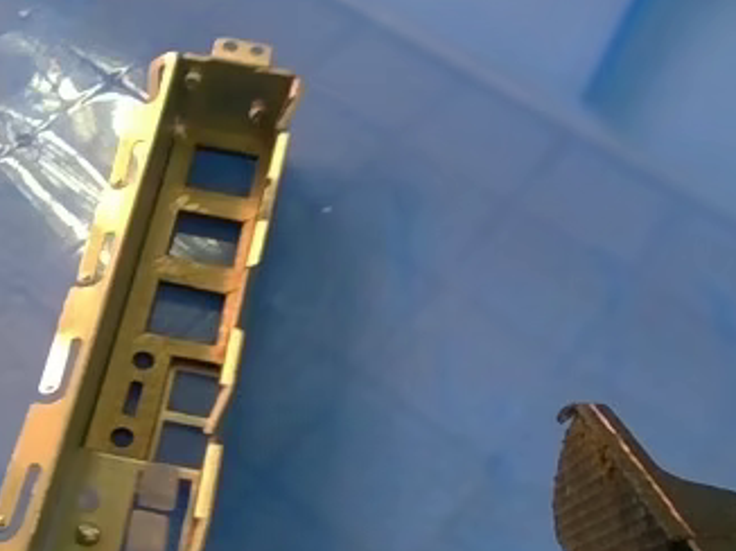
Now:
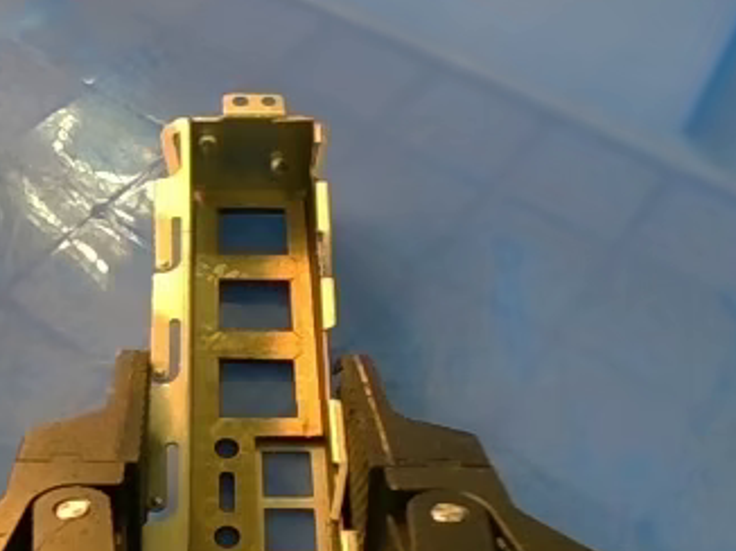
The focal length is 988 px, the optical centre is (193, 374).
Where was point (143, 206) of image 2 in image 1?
[70, 137]
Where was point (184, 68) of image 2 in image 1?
[116, 7]
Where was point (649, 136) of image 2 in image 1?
[550, 102]
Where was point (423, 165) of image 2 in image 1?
[335, 116]
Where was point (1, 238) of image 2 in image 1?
out of view
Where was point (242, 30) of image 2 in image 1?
out of view
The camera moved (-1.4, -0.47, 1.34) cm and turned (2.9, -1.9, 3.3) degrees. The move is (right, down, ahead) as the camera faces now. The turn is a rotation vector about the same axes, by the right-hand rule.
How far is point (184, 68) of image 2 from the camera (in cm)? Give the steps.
Match in image 1: (116, 7)
Lens distortion: small
Without the rotation = (116, 7) rotated by (-2.9, 1.9, -3.3) degrees = (131, 68)
Disparity in x = 131 − 184 = -53 px
Pixels from centre = 131 − 193 = -62 px
Depth = (focal length × move right − pixels from centre × move ahead) / disparity = (988 × (-1.4) − (-62) × 1.34) / (-53) = (-1383.2 − (-83.08)) / (-53) = -1300.12 / (-53) = 24.5 cm
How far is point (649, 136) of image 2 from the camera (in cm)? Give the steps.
Match in image 1: (550, 102)
Lens distortion: small
Without the rotation = (550, 102) rotated by (-2.9, 1.9, -3.3) degrees = (568, 131)
Disparity in x = 568 − 649 = -81 px
Pixels from centre = 568 − 193 = 375 px
Depth = (focal length × move right − pixels from centre × move ahead) / disparity = (988 × (-1.4) − 375 × 1.34) / (-81) = (-1383.2 − 502.5) / (-81) = -1885.7 / (-81) = 23.3 cm
